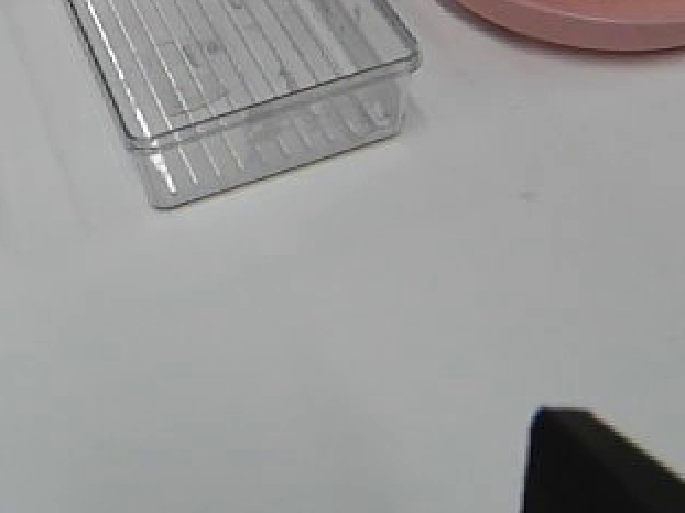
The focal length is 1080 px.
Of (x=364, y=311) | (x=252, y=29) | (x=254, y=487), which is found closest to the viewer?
(x=254, y=487)

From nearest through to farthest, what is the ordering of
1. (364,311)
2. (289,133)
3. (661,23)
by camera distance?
(364,311)
(289,133)
(661,23)

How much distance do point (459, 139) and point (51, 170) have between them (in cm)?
18.7

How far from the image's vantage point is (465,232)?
0.468 metres

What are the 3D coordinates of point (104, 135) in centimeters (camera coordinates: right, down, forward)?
(-11.2, -5.7, 50.2)

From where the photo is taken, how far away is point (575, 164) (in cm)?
49.2

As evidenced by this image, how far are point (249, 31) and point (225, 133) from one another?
0.112 m

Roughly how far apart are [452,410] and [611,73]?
0.666ft

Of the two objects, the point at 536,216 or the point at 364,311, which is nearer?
the point at 364,311

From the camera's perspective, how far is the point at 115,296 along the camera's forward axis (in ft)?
1.457

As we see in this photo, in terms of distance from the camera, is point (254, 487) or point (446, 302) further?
point (446, 302)

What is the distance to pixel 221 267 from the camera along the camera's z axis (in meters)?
0.454

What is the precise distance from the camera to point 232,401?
1.358 feet

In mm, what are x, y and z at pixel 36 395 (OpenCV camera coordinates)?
(-118, 54, 413)

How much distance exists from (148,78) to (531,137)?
185 millimetres

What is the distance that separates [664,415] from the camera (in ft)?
1.359

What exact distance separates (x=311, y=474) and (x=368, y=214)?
126mm

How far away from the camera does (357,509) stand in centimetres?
38.8

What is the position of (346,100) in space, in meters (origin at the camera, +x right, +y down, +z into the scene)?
(0.002, -0.068, 0.471)

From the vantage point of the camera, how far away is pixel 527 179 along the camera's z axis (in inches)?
19.16

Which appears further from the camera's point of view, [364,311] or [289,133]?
[289,133]

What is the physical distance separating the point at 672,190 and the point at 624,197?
2.0cm

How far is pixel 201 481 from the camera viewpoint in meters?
0.393
